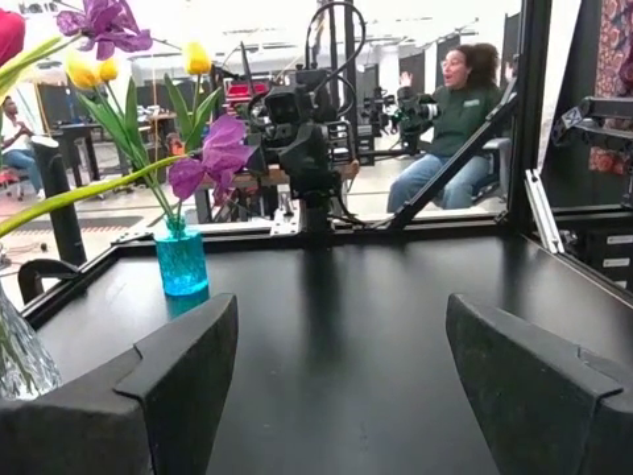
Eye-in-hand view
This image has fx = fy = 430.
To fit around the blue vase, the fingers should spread 0.062 m.
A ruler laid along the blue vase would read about 0.114 m.
